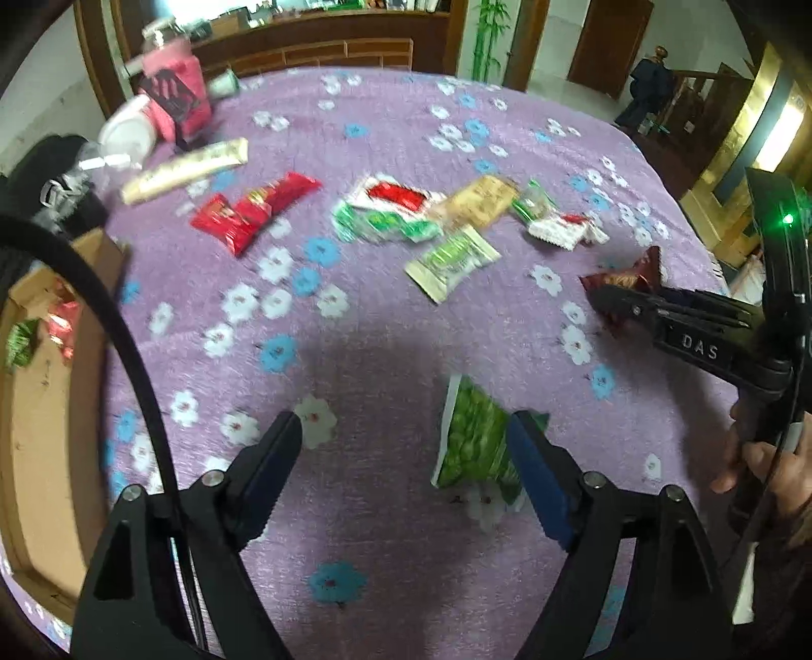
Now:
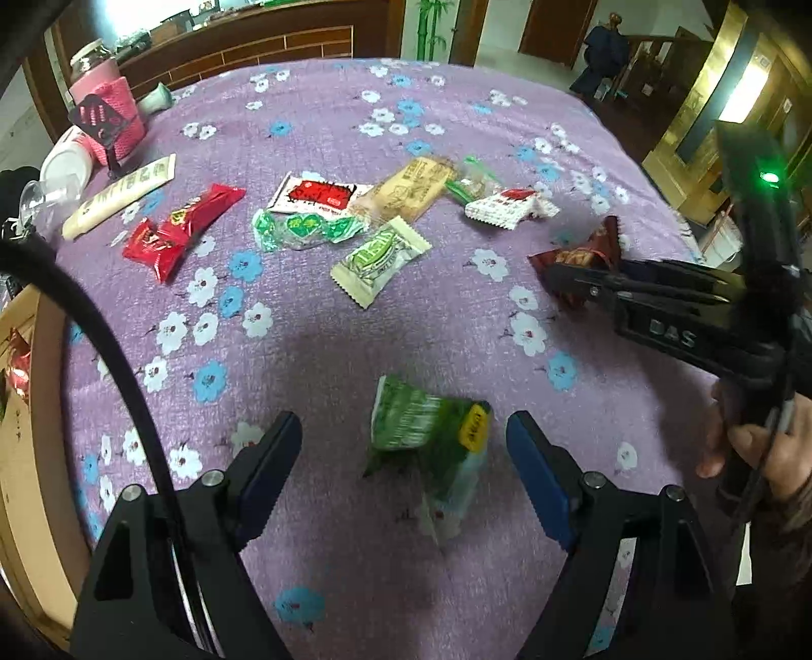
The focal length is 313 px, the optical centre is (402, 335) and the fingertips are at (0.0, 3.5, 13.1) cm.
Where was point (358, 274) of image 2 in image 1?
[434, 273]
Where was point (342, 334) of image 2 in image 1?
[415, 325]
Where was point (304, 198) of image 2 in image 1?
[382, 197]
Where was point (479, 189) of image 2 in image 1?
[542, 210]
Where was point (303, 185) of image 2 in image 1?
[381, 186]
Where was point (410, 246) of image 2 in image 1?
[482, 253]
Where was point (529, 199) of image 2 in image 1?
[584, 225]
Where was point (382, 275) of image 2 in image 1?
[455, 277]
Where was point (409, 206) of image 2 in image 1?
[479, 219]
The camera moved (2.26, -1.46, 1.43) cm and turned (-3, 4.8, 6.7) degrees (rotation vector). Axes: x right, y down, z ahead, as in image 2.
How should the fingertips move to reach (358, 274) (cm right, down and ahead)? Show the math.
Match in image 1: (434, 273)
Lens distortion: small
With the camera's turn undone = (434, 273) rotated by (3, -4.8, -6.7) degrees = (399, 254)
Disparity in x = 399 − 358 = 41 px
Pixels from centre = 399 − 402 = -3 px
Depth = (focal length × move right − pixels from centre × move ahead) / disparity = (313 × 2.26 − (-3) × 1.43) / 41 = (707.38 − (-4.29)) / 41 = 711.67 / 41 = 17.4 cm
Right of the camera = (x − centre x) × depth / focal length = (358 − 402) × 17.4 / 313 = -2.4 cm
Down from the camera = (y − centre y) × depth / focal length = (274 − 335) × 17.4 / 313 = -3.4 cm
From the fingertips = (right, down, depth) − fingertips = (-2.4, -3.4, 17.4) − (0.0, 3.5, 13.1) = (-2.4, -6.9, 4.3) cm
Is that point where the fingertips would close? no
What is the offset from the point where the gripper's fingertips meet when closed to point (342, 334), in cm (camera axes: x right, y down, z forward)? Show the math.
Match in image 1: (415, 325)
Lens distortion: small
With the camera's turn undone = (415, 325) rotated by (3, -4.8, -6.7) degrees = (387, 309)
Disparity in x = 387 − 342 = 45 px
Pixels from centre = 387 − 402 = -15 px
Depth = (focal length × move right − pixels from centre × move ahead) / disparity = (313 × 2.26 − (-15) × 1.43) / 45 = (707.38 − (-21.45)) / 45 = 728.83 / 45 = 16.2 cm
Right of the camera = (x − centre x) × depth / focal length = (342 − 402) × 16.2 / 313 = -3.1 cm
Down from the camera = (y − centre y) × depth / focal length = (334 − 335) × 16.2 / 313 = -0.1 cm
From the fingertips = (right, down, depth) − fingertips = (-3.1, -0.1, 16.2) − (0.0, 3.5, 13.1) = (-3.1, -3.6, 3.1) cm
Is that point where the fingertips would close? no
